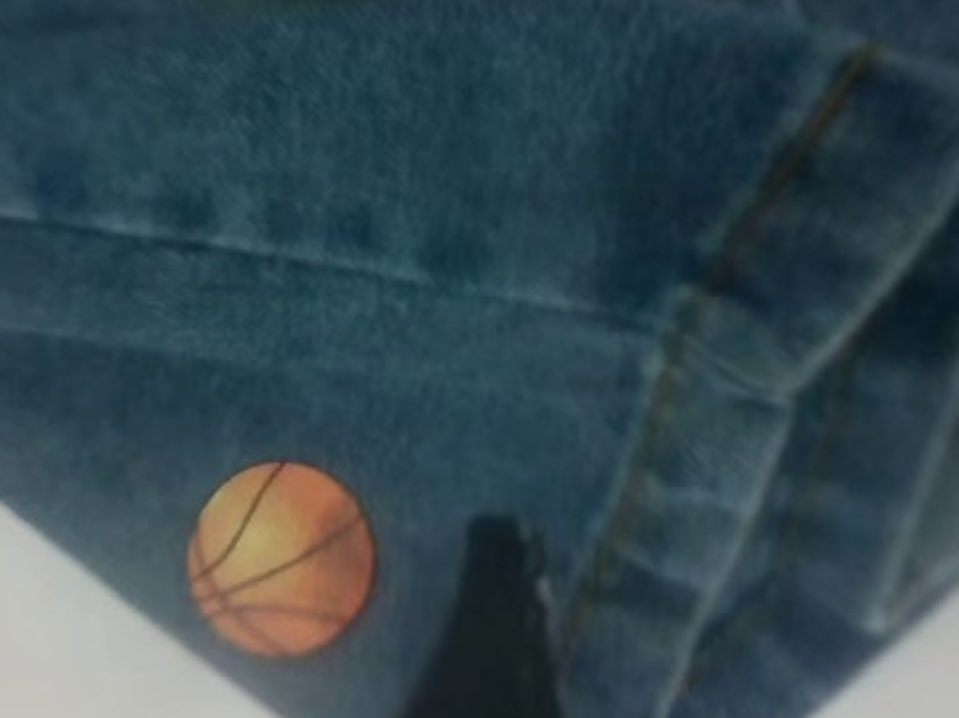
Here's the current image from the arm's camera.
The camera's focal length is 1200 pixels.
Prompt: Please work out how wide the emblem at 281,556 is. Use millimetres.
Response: Best guess: 36 millimetres.

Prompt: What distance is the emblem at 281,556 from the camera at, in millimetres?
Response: Around 216 millimetres.

